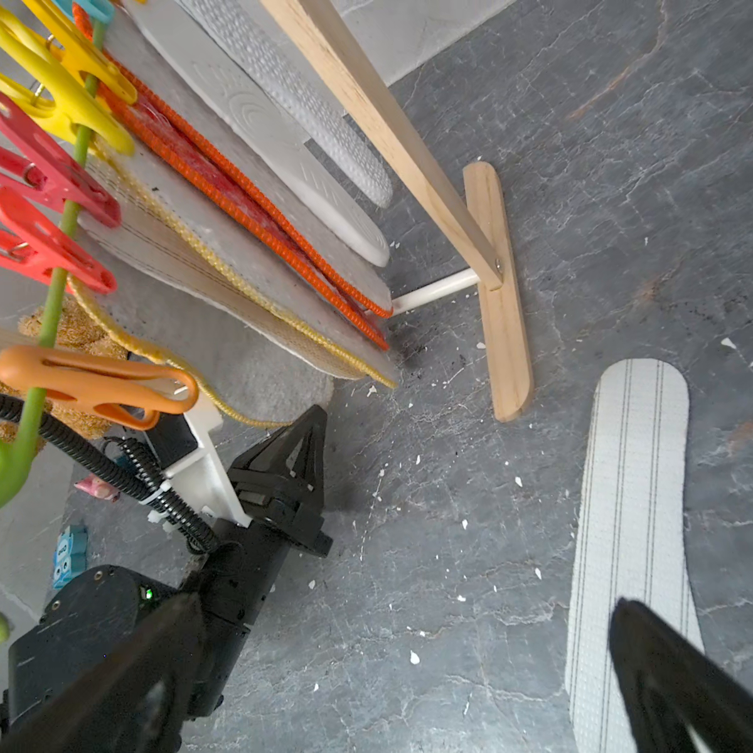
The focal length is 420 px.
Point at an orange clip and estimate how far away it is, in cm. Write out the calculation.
Location: (91, 384)
Edges: (91, 412), (101, 356)
Size in pixels = sqrt((101 - 91)^2 + (412 - 356)^2) = 57 px
True size: about 2.0 cm
Distance = focal length * true size / size in pixels = 420 * 2.0 / 57 = 14.7 cm
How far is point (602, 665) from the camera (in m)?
0.25
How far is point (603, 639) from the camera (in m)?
0.25
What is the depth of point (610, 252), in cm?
31.4
